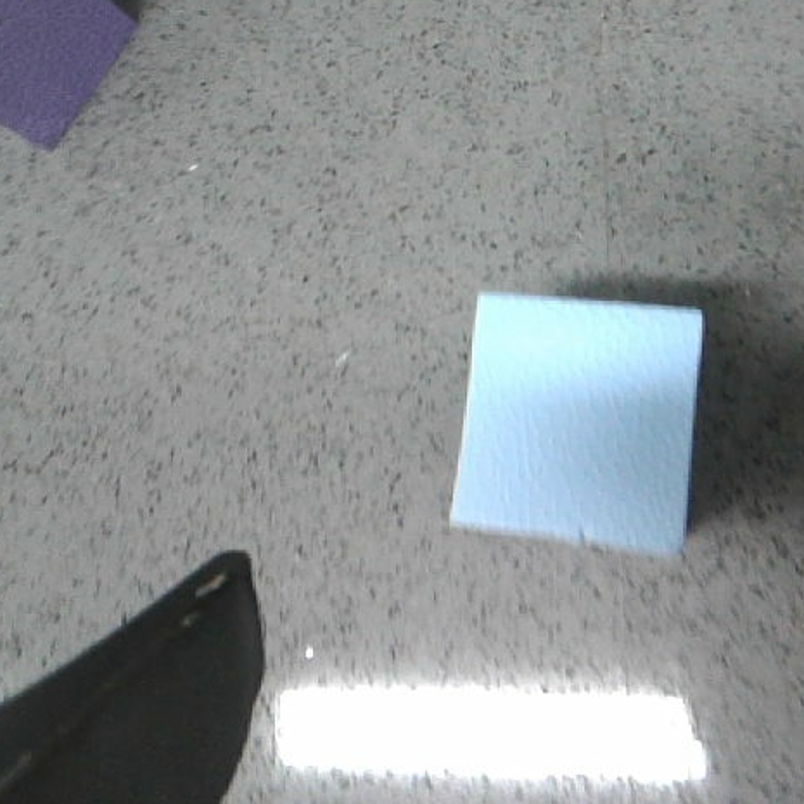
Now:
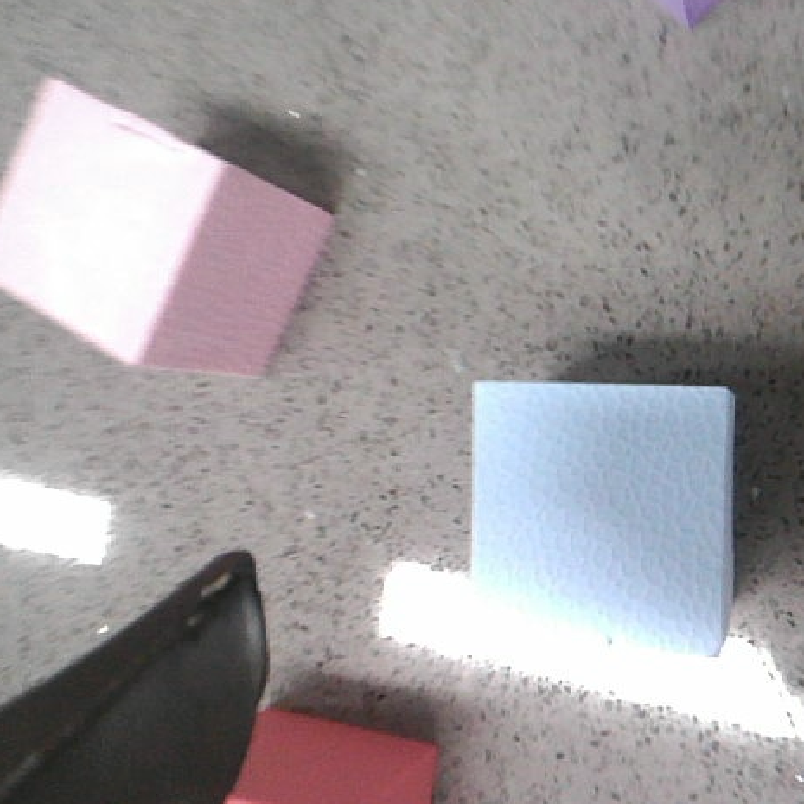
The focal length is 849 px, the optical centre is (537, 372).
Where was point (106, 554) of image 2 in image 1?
out of view
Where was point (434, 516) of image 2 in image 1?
out of view
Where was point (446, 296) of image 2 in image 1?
out of view
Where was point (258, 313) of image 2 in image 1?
out of view
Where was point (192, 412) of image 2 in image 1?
out of view
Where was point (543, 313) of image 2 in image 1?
out of view
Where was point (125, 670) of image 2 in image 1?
on the gripper
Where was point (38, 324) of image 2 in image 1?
out of view
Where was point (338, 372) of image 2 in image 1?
out of view
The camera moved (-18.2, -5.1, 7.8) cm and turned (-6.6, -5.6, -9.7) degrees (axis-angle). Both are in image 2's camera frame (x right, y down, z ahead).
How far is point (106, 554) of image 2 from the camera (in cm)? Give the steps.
Same point in image 1: out of view, so can't triangulate
Depth: about 29.7 cm
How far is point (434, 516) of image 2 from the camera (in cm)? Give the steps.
Same point in image 1: out of view, so can't triangulate
Depth: about 26.6 cm
